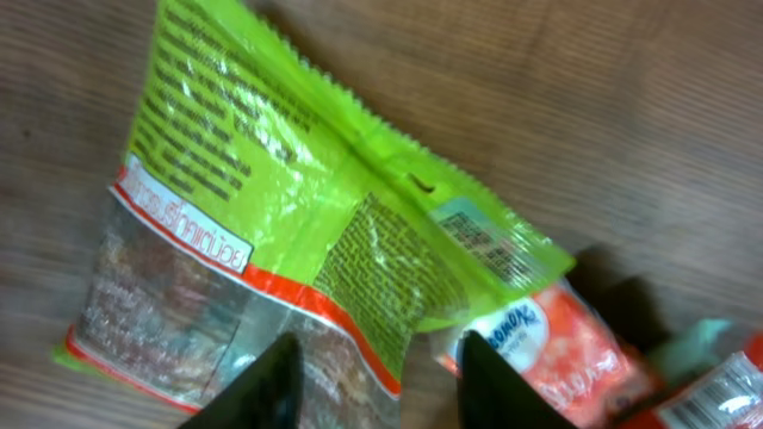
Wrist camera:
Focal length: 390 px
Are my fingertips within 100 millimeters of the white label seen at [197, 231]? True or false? true
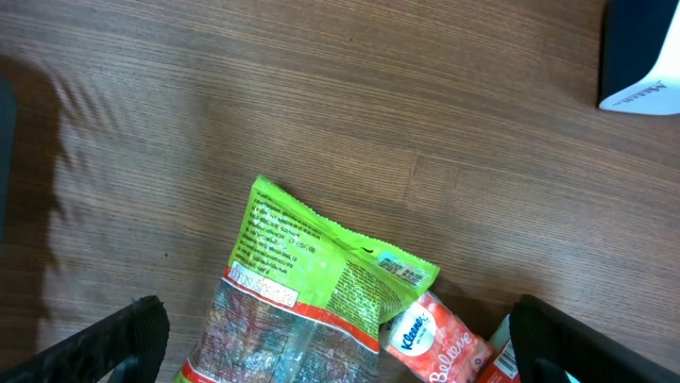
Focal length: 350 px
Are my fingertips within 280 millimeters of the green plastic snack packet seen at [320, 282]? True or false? true
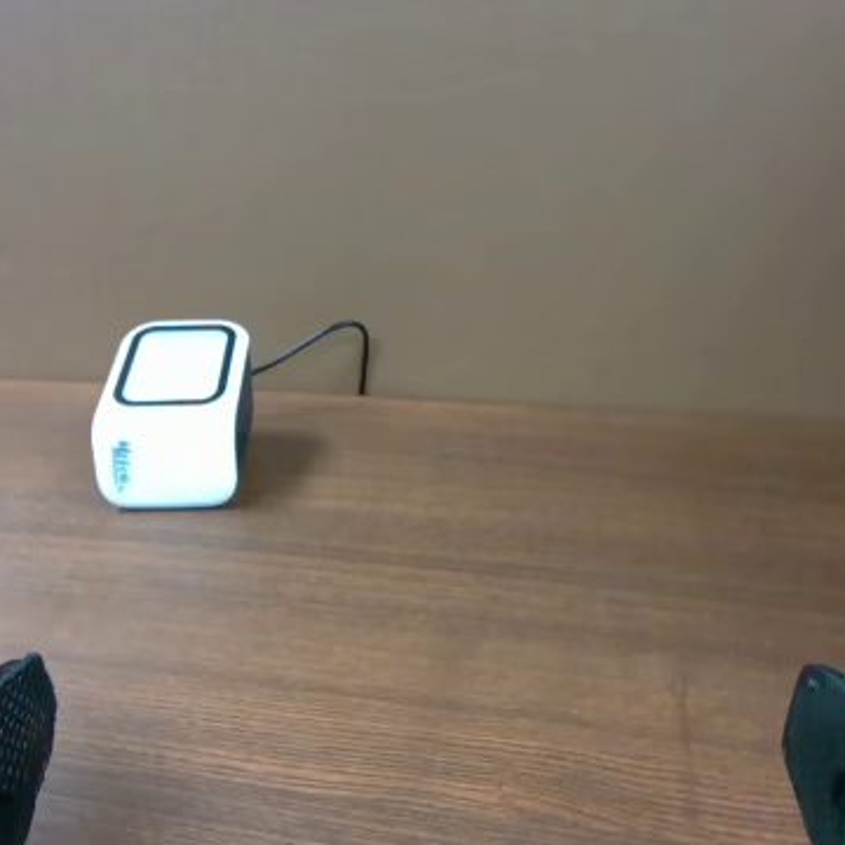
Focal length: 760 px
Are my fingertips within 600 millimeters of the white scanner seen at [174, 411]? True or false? true
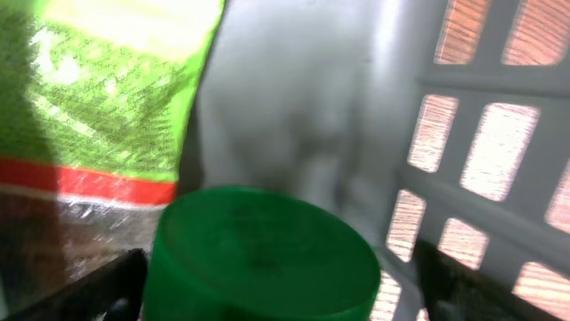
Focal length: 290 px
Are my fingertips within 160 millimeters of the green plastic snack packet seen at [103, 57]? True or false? true
